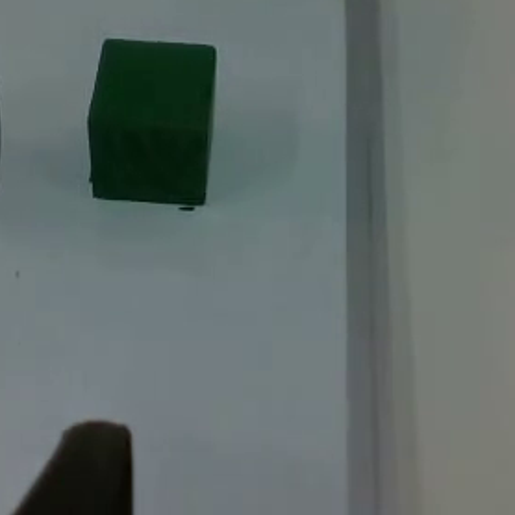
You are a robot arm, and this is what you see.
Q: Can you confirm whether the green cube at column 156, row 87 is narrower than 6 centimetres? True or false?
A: True
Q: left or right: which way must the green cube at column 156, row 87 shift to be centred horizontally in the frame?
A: Right
